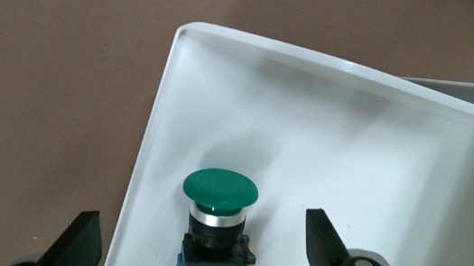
> What's the hand-relative offset to the green button @ (x=217, y=217)?
Right by 0.7 centimeters, down by 0.2 centimeters and forward by 0.1 centimeters
> Going 7 centimeters along the direction the fingers point: short of the drawer @ (x=234, y=105) still?
a) Yes b) No
b
> Alignment to the drawer @ (x=234, y=105), two components please: lateral and vertical.
a) right by 1.6 centimeters and up by 4.8 centimeters b) right by 1.6 centimeters and down by 4.8 centimeters
a
